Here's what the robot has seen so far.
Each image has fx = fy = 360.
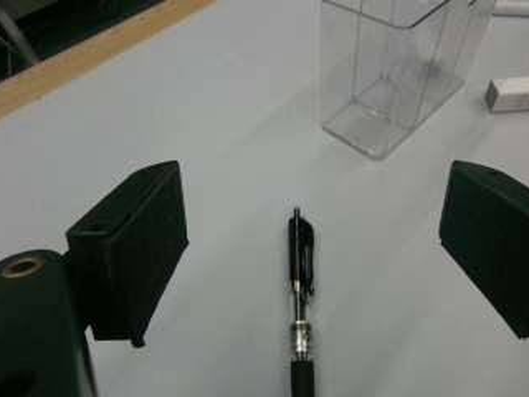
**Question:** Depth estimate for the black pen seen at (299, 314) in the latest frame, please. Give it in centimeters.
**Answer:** 19.4 centimeters

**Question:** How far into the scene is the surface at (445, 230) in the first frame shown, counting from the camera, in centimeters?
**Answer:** 10.2 centimeters

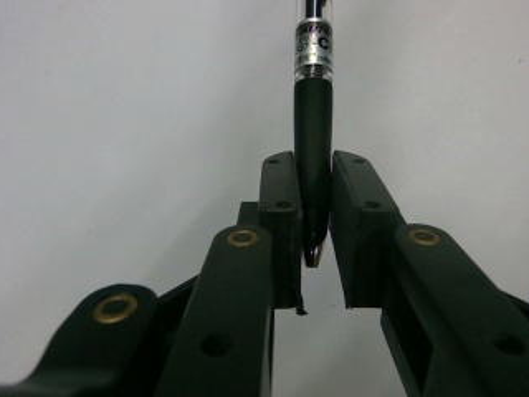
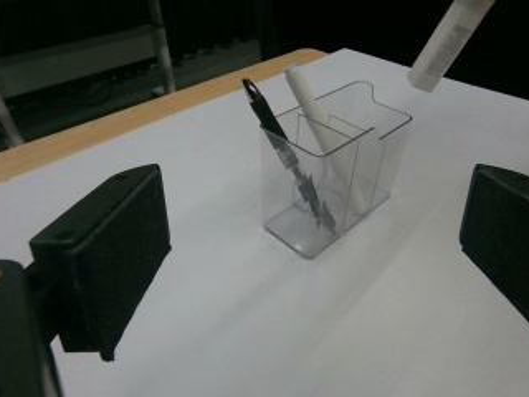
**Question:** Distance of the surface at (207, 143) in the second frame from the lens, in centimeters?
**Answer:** 16.6 centimeters

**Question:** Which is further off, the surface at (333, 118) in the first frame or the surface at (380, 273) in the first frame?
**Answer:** The surface at (333, 118) in the first frame

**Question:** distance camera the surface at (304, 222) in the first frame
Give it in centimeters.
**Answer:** 22.7 centimeters

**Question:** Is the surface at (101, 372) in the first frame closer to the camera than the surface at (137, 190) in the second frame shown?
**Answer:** No

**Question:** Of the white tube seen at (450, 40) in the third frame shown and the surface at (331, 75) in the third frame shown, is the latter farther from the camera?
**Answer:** Yes

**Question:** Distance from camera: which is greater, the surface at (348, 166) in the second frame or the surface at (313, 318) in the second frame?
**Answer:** The surface at (313, 318) in the second frame

